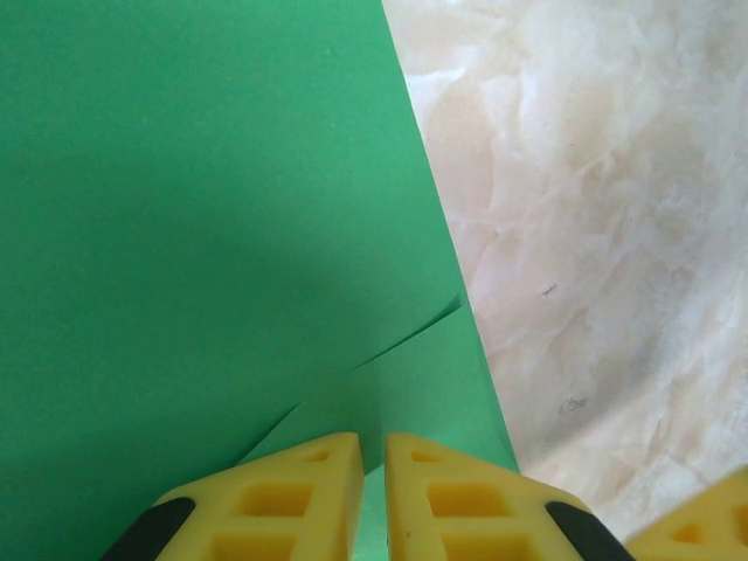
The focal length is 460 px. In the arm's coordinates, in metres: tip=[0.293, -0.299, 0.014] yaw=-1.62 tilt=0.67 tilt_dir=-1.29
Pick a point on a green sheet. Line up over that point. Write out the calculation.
Green sheet: at (224, 236)
Spot straight below the gripper: (366, 448)
Offset right in the image ~ -0.025 m
Offset up in the image ~ 0.046 m
Image right, in the arm's axes = (cos(yaw), sin(yaw)) = (cos(-1.62), sin(-1.62)) = (-0.049, -0.999)
Image up, in the arm's axes = (-sin(yaw), cos(yaw)) = (0.999, -0.049)
Move = offset right * image right + offset up * image up = -0.025 * (-0.049, -0.999) + 0.046 * (0.999, -0.049) = (0.047, 0.023) m
New position = tip + move = (0.293, -0.299) + (0.047, 0.023) = (0.340, -0.276) m
Distance to move = sqrt(0.047**2 + 0.023**2) = 0.052 m
Already lined up (within 0.02 m)? 0.052 >= 0.02, so no
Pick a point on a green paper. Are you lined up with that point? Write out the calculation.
Green paper: at (427, 388)
Spot straight below the gripper: (366, 448)
Offset right in the image ~ 0.016 m
Offset up in the image ~ 0.009 m
Image right, in the arm's axes = (cos(yaw), sin(yaw)) = (cos(-1.62), sin(-1.62)) = (-0.049, -0.999)
Image up, in the arm's axes = (-sin(yaw), cos(yaw)) = (0.999, -0.049)
Move = offset right * image right + offset up * image up = 0.016 * (-0.049, -0.999) + 0.009 * (0.999, -0.049) = (0.008, -0.016) m
New position = tip + move = (0.293, -0.299) + (0.008, -0.016) = (0.301, -0.315) m
Distance to move = sqrt(0.008**2 + (-0.016)**2) = 0.018 m
Lined up (within 0.02 m)? 0.018 < 0.02, so yes
